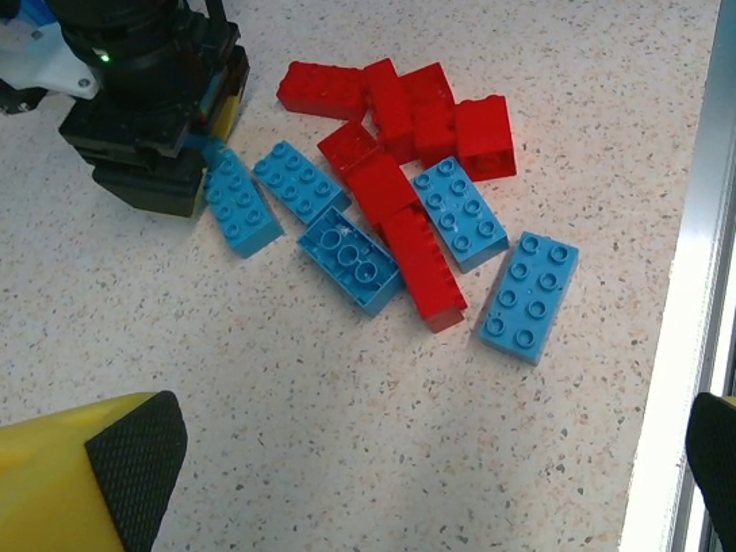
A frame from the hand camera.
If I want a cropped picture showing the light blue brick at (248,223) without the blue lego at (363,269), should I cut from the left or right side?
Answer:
Right
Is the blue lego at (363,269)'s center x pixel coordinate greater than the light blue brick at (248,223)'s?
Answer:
Yes
